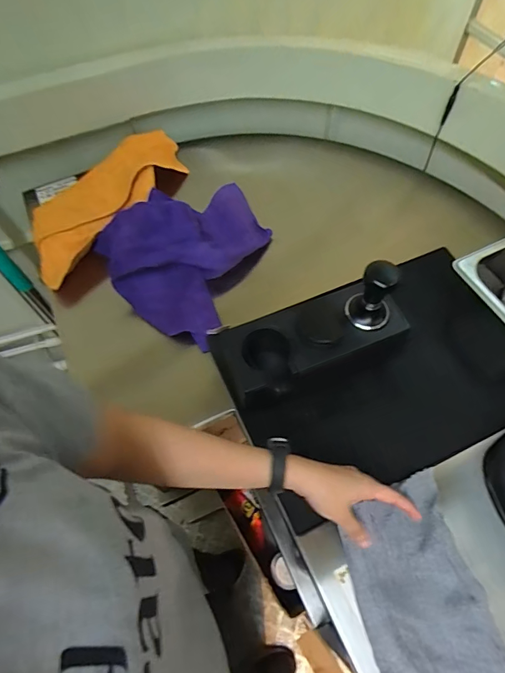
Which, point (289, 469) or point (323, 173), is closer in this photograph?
point (289, 469)

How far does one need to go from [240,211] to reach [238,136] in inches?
10.28

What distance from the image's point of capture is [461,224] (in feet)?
2.887

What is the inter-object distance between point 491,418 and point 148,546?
48.4cm

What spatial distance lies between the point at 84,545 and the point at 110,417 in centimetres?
18.9

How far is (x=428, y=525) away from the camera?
0.474 m

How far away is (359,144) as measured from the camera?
0.856 m

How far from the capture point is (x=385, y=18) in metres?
1.013

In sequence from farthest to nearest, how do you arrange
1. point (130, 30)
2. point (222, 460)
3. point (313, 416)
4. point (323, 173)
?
point (323, 173)
point (130, 30)
point (313, 416)
point (222, 460)

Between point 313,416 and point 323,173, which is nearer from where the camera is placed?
point 313,416

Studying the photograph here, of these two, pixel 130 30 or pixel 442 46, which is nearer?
pixel 130 30

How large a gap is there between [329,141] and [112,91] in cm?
45.2

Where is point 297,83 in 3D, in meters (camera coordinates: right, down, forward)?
(0.091, -0.508, 0.811)

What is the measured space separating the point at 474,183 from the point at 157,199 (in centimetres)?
60.6

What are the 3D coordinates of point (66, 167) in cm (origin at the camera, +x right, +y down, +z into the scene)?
(-39.2, -35.7, 85.2)

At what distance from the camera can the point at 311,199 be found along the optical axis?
1008 mm

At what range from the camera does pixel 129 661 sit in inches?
8.10

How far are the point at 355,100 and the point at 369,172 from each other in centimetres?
16.5

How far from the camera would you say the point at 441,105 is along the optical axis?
70.9cm

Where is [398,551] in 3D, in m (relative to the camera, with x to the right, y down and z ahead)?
(0.164, 0.242, 0.454)

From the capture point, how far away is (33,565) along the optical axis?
0.184 metres

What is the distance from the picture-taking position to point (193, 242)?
63.6 cm

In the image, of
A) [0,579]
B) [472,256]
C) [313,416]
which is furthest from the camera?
[313,416]
